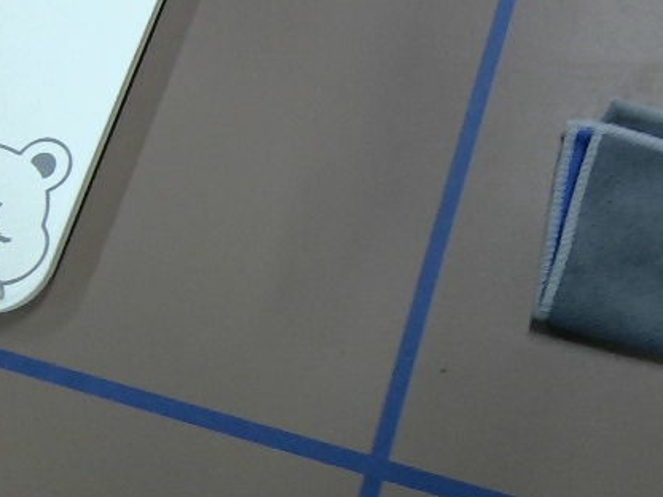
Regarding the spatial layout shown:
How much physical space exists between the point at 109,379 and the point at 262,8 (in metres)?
0.242

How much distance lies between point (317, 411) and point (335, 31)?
9.06 inches

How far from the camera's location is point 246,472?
1.256ft

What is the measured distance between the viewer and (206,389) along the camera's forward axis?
399 mm

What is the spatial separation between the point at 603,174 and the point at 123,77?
0.288 meters

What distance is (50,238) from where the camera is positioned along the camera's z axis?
1.444ft

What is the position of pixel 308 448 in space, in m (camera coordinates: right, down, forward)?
(-0.012, 0.103, 0.381)

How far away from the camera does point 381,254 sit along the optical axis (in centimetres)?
40.7

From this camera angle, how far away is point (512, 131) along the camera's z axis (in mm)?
417

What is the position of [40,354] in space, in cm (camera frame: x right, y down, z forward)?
(-16.0, 5.9, 42.1)

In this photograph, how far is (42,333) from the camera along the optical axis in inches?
16.70

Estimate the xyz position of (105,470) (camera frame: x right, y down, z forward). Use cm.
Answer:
(-11.8, 11.7, 39.5)

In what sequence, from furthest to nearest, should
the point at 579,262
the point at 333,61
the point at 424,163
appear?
1. the point at 333,61
2. the point at 424,163
3. the point at 579,262

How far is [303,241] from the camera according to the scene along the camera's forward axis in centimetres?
41.6

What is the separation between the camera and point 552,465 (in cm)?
35.9

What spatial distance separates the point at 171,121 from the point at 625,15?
279 millimetres

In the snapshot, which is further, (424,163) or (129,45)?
(129,45)

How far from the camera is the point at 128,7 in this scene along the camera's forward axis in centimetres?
48.4

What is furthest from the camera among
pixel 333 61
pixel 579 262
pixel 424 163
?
pixel 333 61

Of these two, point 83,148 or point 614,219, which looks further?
point 83,148

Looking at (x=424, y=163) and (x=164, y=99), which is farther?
(x=164, y=99)

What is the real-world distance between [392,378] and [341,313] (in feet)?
0.148

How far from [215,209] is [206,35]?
117 millimetres
